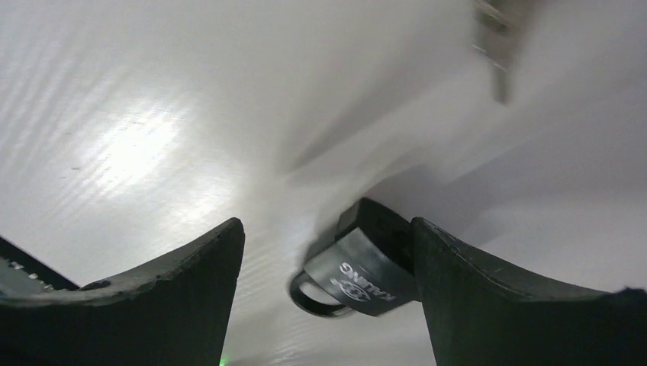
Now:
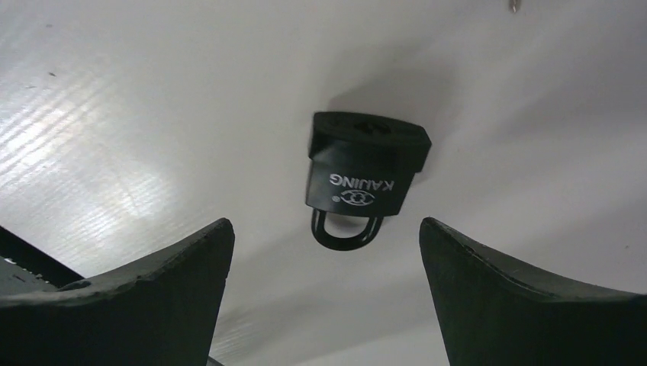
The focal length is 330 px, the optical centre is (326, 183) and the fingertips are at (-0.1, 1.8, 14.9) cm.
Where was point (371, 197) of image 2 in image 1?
[365, 297]
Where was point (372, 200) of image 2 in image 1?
[366, 300]
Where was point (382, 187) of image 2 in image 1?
[382, 296]
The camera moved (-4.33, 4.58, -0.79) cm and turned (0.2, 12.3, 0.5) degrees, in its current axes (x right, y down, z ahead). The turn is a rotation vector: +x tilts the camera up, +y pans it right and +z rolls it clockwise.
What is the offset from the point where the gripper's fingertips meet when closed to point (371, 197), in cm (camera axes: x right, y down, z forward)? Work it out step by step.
Match in image 1: (365, 297)
Lens distortion: small
With the camera's turn undone = (365, 297) rotated by (-0.2, -12.3, -0.5) degrees = (295, 298)
Shift in y = 298 - 197 = 101 px
Pixels from centre = 298 - 183 = 115 px
Depth = (focal length * move down - pixels from centre * move ahead) / shift = (330 * 4.58 - 115 * (-0.79)) / 101 = (1511.4 - (-90.85)) / 101 = 1602.25 / 101 = 15.9 cm
Right of the camera = (x - centre x) * depth / focal length = (371 - 326) * 15.9 / 330 = 2.2 cm
Down from the camera = (y - centre y) * depth / focal length = (197 - 183) * 15.9 / 330 = 0.7 cm
Offset = (right, down, depth) - fingertips = (2.2, 0.7, 15.9) - (-0.1, 1.8, 14.9) = (2.3, -1.1, 1.0) cm
Is that point where the fingertips would close? maybe
